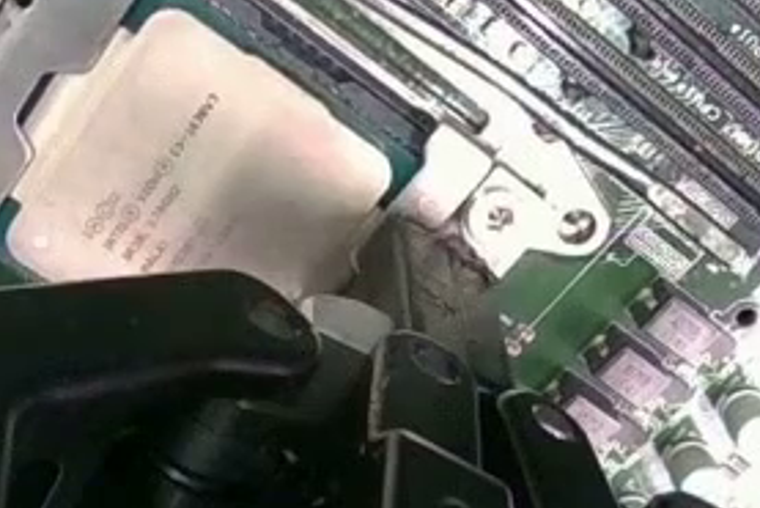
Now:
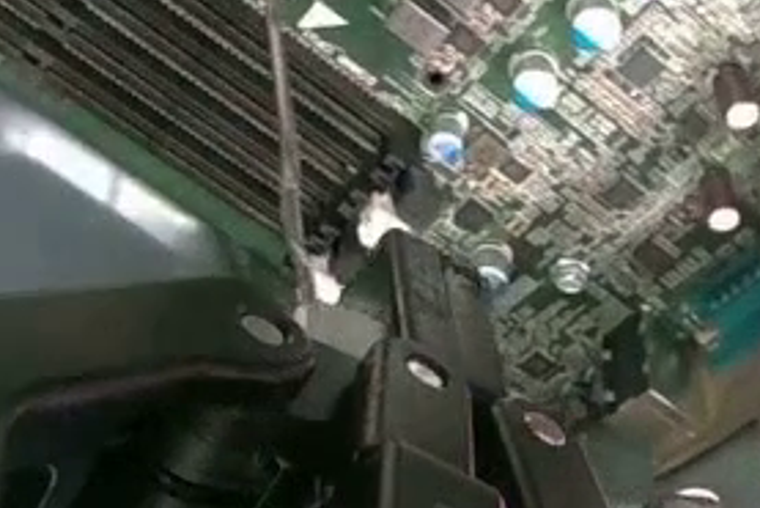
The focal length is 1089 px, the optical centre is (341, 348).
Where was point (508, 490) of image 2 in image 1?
on the gripper
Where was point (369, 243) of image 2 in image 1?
out of view
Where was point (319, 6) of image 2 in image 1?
out of view
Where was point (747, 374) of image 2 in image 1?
out of view
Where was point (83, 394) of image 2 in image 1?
on the gripper
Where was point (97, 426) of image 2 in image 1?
on the gripper
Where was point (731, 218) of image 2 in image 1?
out of view
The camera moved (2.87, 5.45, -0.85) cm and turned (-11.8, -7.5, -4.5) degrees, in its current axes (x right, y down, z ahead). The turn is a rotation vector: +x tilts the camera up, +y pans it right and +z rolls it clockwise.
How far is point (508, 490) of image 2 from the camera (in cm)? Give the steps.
Match in image 1: it moves with the camera, so can't triangulate
Depth ≈ 11.2 cm
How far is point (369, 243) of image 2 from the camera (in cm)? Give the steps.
Match in image 1: out of view, so can't triangulate
Depth ≈ 20.7 cm
